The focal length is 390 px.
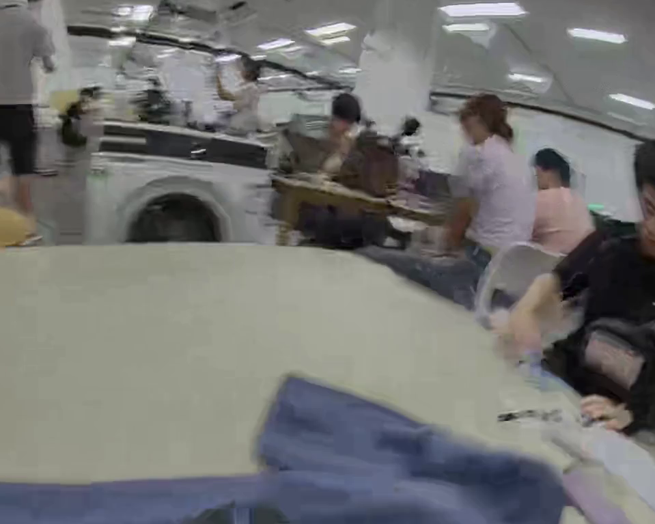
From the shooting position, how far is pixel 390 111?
20.927ft

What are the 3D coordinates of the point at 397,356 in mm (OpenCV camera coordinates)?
(117, 149, 621)

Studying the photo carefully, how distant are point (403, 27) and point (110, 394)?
724.2 centimetres

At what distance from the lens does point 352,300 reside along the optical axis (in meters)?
0.820

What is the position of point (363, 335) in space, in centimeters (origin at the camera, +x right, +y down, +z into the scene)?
(6.2, 12.4, 66.0)

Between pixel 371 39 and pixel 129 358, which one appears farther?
pixel 371 39

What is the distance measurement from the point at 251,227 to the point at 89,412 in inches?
41.06

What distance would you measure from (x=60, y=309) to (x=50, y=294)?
0.196 ft

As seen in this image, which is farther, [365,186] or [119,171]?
[365,186]

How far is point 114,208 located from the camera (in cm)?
101.8

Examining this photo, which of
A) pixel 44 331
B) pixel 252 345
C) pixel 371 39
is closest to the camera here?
pixel 44 331

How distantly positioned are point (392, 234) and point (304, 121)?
2.161m

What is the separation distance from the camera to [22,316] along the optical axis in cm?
41.3

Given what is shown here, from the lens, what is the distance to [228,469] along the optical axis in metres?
0.295

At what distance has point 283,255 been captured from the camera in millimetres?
1031

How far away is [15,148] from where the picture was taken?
1.741 meters

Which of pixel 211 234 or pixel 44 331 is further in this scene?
pixel 211 234

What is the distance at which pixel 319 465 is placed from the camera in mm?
326

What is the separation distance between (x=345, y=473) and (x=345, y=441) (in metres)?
0.051

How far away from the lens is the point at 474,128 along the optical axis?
4.912 ft

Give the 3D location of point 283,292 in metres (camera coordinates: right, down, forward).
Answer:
(-0.085, 0.059, 0.754)

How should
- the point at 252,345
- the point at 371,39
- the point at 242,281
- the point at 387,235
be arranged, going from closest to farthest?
the point at 252,345, the point at 242,281, the point at 387,235, the point at 371,39
